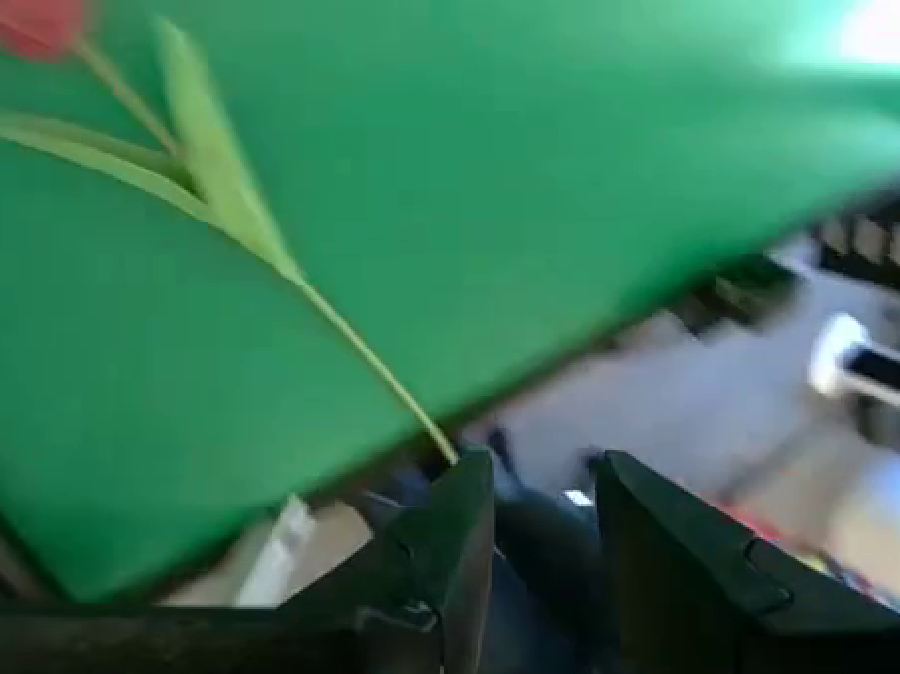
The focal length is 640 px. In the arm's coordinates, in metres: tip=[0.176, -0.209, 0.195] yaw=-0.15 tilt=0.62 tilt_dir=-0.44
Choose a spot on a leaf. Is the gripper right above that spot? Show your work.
Leaf: pixel (213, 151)
Going straight down, the gripper lands at: (216, 212)
Offset right in the image ≈ 0.004 m
Offset up in the image ≈ 0.023 m
Image right, in the arm's axes = (cos(yaw), sin(yaw)) = (cos(-0.15), sin(-0.15)) = (0.989, -0.149)
Image up, in the arm's axes = (-sin(yaw), cos(yaw)) = (0.149, 0.989)
Move = offset right × image right + offset up × image up = 0.004 × (0.989, -0.149) + 0.023 × (0.149, 0.989) = (0.007, 0.022) m
New position = tip + move = (0.176, -0.209) + (0.007, 0.022) = (0.183, -0.187) m
Distance to move = √(0.007² + 0.022²) = 0.023 m
Lined up (within 0.02 m)? 0.023 ≥ 0.02, so no
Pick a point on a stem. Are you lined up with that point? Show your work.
Stem: pixel (314, 296)
Going straight down, the gripper lands at: (216, 212)
Offset right in the image ≈ 0.036 m
Offset up in the image ≈ -0.046 m
Image right, in the arm's axes = (cos(yaw), sin(yaw)) = (cos(-0.15), sin(-0.15)) = (0.989, -0.149)
Image up, in the arm's axes = (-sin(yaw), cos(yaw)) = (0.149, 0.989)
Move = offset right × image right + offset up × image up = 0.036 × (0.989, -0.149) + (-0.046) × (0.149, 0.989) = (0.029, -0.051) m
New position = tip + move = (0.176, -0.209) + (0.029, -0.051) = (0.205, -0.260) m
Distance to move = √(0.029² + (-0.051)²) = 0.059 m
Lined up (within 0.02 m)? 0.059 ≥ 0.02, so no
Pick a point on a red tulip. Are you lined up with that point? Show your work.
Red tulip: pixel (22, 28)
Going straight down, the gripper lands at: (216, 212)
Offset right in the image ≈ -0.046 m
Offset up in the image ≈ 0.066 m
Image right, in the arm's axes = (cos(yaw), sin(yaw)) = (cos(-0.15), sin(-0.15)) = (0.989, -0.149)
Image up, in the arm's axes = (-sin(yaw), cos(yaw)) = (0.149, 0.989)
Move = offset right × image right + offset up × image up = -0.046 × (0.989, -0.149) + 0.066 × (0.149, 0.989) = (-0.036, 0.072) m
New position = tip + move = (0.176, -0.209) + (-0.036, 0.072) = (0.140, -0.137) m
Distance to move = √((-0.036)² + 0.072²) = 0.080 m
Lined up (within 0.02 m)? 0.080 ≥ 0.02, so no
